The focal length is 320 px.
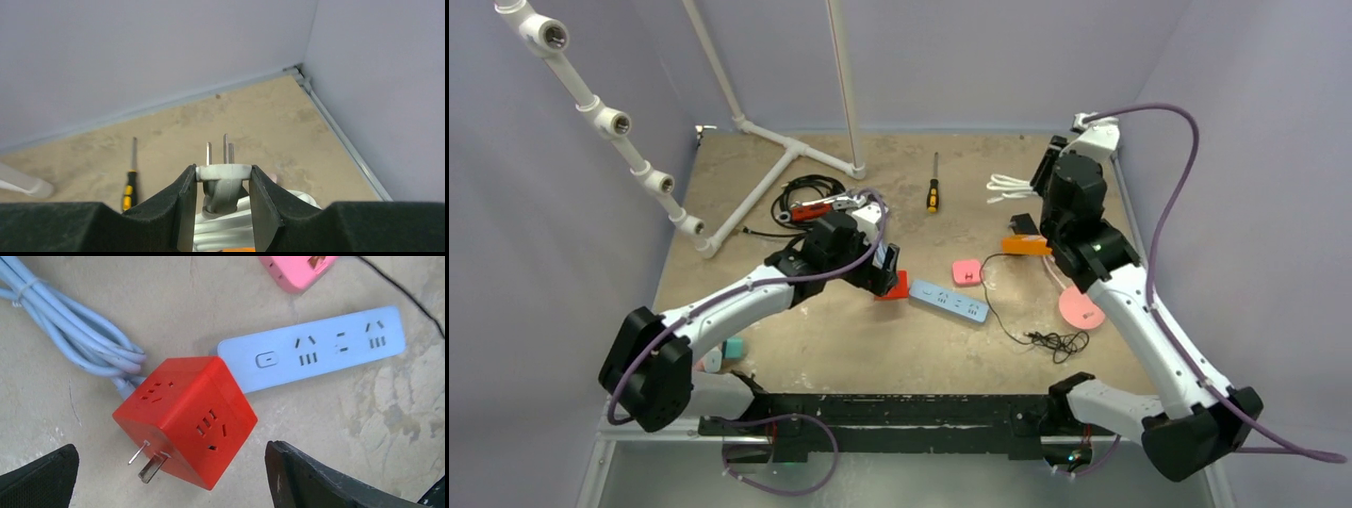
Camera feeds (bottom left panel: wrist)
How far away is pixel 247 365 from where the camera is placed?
244 millimetres

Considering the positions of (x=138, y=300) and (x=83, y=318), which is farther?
(x=138, y=300)

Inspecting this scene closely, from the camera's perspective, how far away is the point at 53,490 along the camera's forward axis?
0.113 m

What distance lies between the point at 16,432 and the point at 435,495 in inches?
15.39

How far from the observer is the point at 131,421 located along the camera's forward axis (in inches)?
7.18

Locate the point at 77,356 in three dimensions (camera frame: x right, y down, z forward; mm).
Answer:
(-94, -16, 196)

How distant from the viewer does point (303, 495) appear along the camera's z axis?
0.111 metres

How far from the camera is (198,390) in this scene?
177 mm

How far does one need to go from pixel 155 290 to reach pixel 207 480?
0.508 ft

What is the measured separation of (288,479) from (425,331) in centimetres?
29.3

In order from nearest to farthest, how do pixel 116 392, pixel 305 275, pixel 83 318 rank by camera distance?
pixel 83 318, pixel 116 392, pixel 305 275

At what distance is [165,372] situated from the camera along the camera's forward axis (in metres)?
0.205

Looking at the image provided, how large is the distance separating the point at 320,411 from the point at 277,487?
0.166m

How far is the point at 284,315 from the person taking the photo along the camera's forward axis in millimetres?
289

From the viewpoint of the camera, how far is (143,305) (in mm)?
249

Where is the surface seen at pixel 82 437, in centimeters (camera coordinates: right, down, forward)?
(-10.6, 4.2, 23.0)

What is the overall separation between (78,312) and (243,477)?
0.185m

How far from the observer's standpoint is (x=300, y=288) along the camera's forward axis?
27.8 cm

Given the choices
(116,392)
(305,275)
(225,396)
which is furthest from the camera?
(305,275)

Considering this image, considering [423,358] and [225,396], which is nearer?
[225,396]

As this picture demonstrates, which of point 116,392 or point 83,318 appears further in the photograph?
point 116,392

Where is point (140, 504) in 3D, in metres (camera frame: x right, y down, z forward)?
(-0.065, 0.097, 0.241)

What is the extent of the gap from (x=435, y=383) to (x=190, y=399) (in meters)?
0.290
